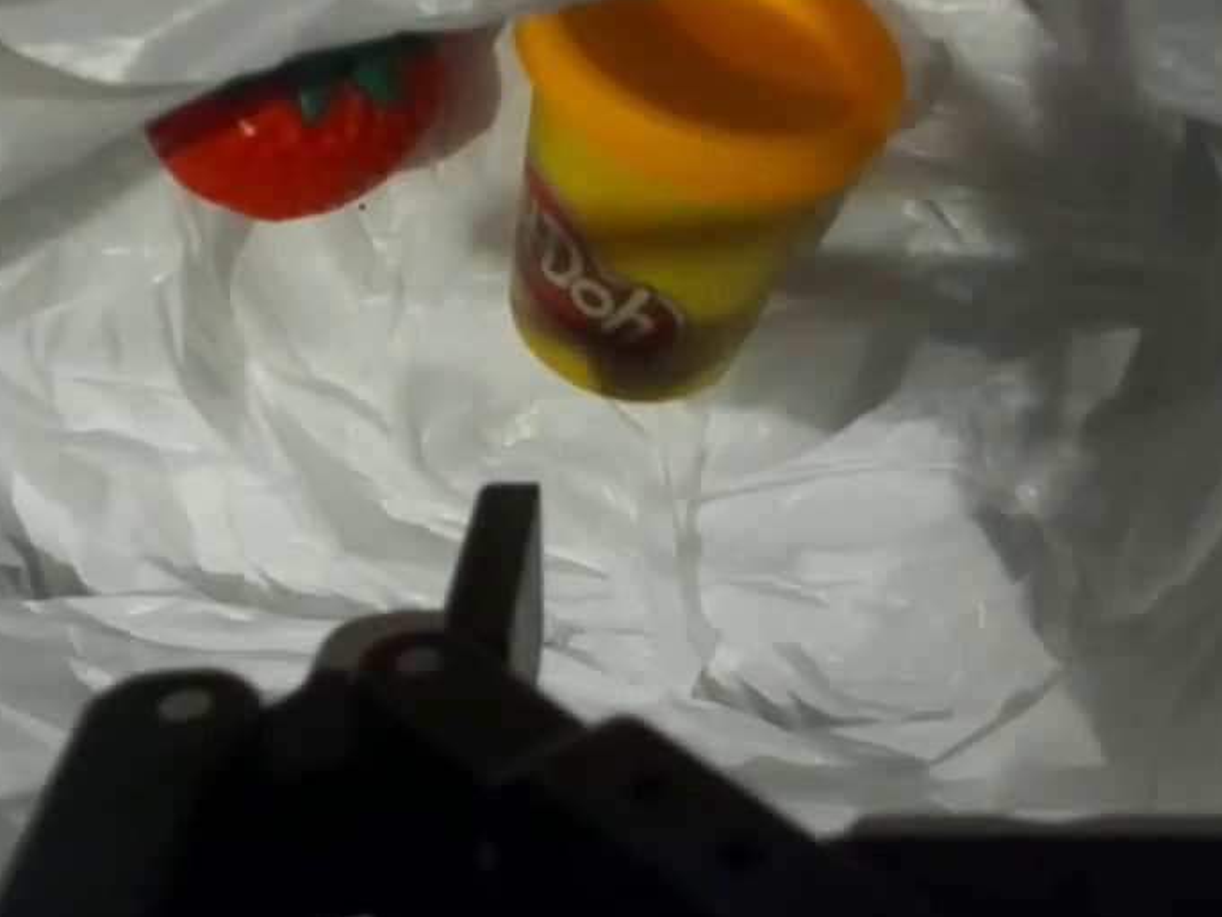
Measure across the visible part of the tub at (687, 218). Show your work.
Real span ≈ 4.3 cm
Opposite edges: (524, 190), (847, 194)
Apparent span = sqrt((847 - 524)^2 + (194 - 190)^2) = 323 px
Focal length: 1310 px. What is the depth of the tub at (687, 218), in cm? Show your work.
Depth = focal length * real span / apparent span = 1310 * 4.3 / 323 = 17.4 cm
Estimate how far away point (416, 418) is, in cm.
24.9
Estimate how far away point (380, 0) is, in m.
0.13
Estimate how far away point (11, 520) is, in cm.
27.4
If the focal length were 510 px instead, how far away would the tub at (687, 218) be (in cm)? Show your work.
Depth = focal length * real span / apparent span = 510 * 4.3 / 323 = 6.8 cm
